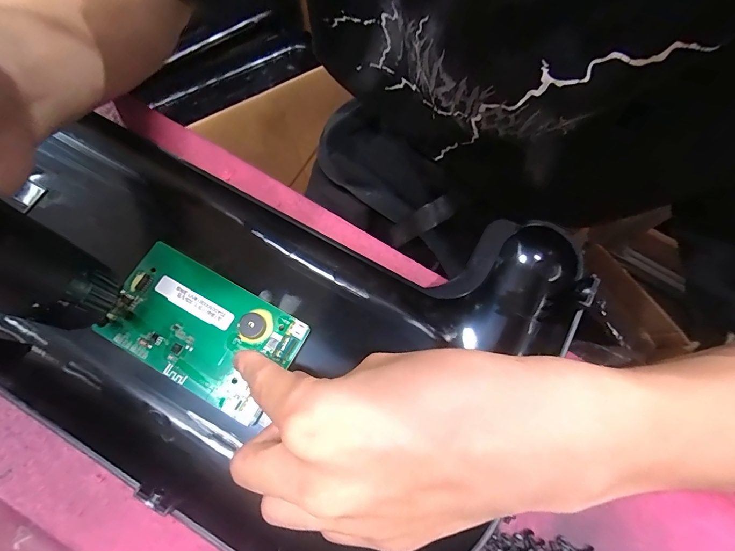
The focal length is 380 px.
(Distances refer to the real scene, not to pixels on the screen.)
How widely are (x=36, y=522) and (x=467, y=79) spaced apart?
1.156ft

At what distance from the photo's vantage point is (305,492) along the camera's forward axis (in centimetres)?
13.0

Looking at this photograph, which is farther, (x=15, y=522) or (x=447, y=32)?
(x=447, y=32)

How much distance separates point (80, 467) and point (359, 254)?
18.5cm

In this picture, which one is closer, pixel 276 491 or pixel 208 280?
pixel 276 491

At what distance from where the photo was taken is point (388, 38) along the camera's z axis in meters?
0.316

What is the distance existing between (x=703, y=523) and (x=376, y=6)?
1.277ft

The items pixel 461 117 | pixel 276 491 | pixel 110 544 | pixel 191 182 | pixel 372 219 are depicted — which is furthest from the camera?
pixel 372 219

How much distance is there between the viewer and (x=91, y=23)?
195 millimetres

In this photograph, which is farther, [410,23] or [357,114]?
[357,114]

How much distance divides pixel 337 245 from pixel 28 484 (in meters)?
0.202

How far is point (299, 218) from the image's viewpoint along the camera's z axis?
24.1 centimetres

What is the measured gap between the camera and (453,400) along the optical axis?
0.124 m

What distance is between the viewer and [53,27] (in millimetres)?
172

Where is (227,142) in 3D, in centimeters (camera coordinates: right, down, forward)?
(-21.8, -20.8, 58.5)

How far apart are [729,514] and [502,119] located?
265 mm

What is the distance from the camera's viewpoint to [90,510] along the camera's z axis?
0.189 meters

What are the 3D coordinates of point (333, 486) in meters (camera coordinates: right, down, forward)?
(-0.011, 0.071, 0.126)

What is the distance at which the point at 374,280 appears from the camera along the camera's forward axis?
0.226 meters

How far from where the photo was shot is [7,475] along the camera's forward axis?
193mm

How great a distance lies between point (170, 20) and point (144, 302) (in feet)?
0.706

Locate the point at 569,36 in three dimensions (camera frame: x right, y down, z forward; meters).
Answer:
(0.114, -0.134, 0.211)

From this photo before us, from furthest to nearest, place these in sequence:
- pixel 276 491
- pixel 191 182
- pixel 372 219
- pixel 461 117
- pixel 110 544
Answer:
1. pixel 372 219
2. pixel 461 117
3. pixel 191 182
4. pixel 110 544
5. pixel 276 491
